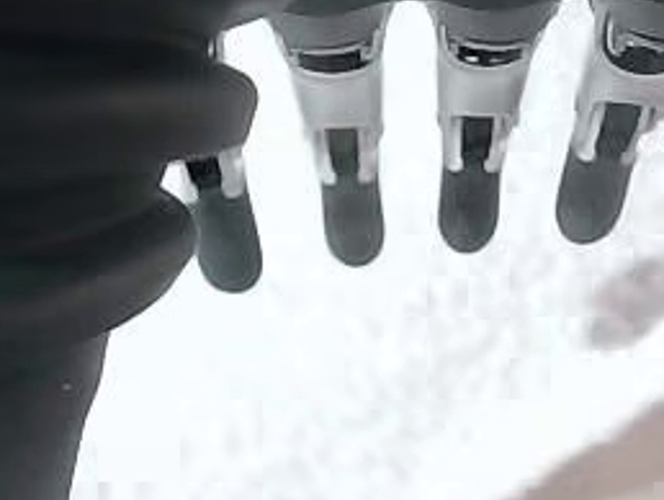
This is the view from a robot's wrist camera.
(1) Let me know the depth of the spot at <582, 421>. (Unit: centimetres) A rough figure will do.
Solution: Around 22 cm.
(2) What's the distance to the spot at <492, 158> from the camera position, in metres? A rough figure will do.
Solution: Roughly 0.16 m.
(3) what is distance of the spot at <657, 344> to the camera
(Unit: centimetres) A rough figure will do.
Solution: The camera is 22 cm from the spot at <657, 344>.
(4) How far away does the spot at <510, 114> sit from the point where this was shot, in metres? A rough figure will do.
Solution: Close to 0.15 m.
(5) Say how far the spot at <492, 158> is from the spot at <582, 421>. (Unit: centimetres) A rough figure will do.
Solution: Around 10 cm.
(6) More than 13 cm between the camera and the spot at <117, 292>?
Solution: No
